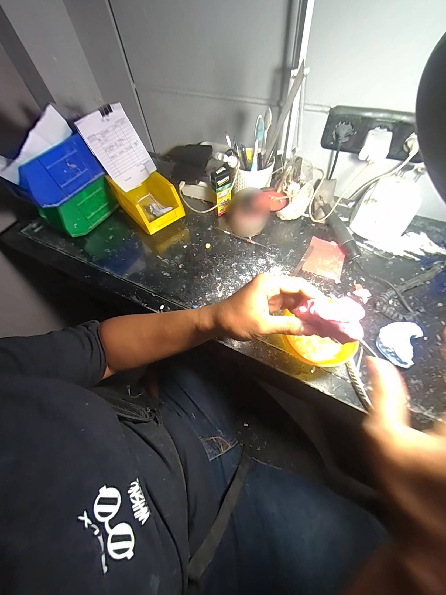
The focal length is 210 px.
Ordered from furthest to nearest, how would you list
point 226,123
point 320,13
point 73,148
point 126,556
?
point 226,123 > point 73,148 > point 320,13 > point 126,556

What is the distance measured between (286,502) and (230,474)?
12.4 centimetres

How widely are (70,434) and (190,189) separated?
54.2 centimetres

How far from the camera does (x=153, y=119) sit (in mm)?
662

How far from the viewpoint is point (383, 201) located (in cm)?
43.8

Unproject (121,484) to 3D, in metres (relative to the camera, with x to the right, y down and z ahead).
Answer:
(-0.114, 0.210, 0.235)

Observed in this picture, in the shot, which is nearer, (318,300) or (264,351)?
(318,300)

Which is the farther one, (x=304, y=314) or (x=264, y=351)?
(x=264, y=351)

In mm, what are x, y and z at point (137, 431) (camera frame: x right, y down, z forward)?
(-133, 210, 327)

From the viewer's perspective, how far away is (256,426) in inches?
22.80

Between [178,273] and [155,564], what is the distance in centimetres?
40.2

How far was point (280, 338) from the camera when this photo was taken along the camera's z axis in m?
0.371

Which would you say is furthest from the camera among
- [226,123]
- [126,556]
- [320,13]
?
[226,123]

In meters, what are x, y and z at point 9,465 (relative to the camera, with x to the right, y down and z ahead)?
(-0.179, 0.141, 0.175)

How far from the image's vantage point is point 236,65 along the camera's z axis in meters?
0.442

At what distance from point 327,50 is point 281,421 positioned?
80.5 centimetres

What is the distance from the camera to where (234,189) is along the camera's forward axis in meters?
0.481

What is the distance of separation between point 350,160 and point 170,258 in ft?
1.631

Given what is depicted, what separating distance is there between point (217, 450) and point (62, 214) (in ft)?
1.970

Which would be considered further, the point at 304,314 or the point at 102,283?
the point at 102,283

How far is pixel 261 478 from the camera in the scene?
0.442 m

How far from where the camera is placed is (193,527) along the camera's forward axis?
0.303 meters

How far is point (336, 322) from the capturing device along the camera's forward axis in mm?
222
